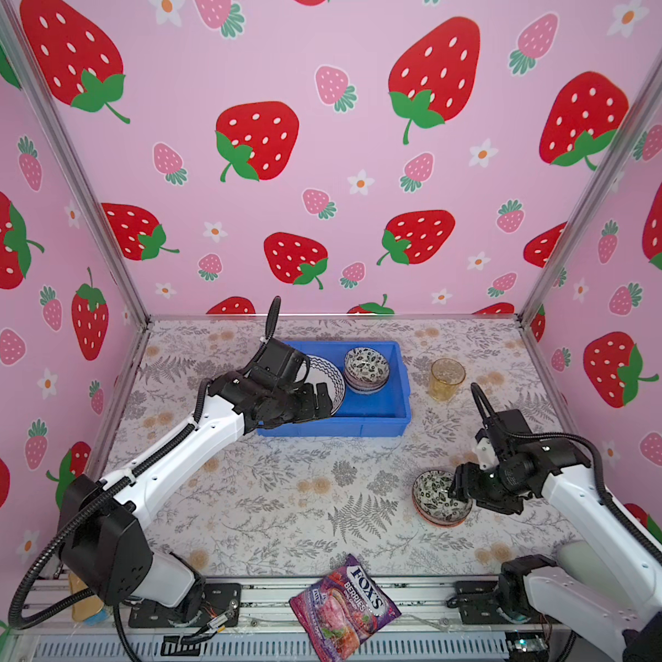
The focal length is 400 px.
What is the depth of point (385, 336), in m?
1.198
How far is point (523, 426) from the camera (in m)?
0.659
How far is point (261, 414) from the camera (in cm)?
57.8
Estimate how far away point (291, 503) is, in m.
0.883
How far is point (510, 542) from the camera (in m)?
0.830
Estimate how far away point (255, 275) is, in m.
1.166
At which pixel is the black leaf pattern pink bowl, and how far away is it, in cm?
(367, 370), 105.3 cm
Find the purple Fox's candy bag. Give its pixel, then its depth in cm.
(346, 605), 73.1 cm
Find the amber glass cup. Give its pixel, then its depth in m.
(444, 373), 1.057 m
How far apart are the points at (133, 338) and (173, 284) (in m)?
0.223
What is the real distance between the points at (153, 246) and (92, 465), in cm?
58.2
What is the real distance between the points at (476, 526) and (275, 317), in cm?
61.4
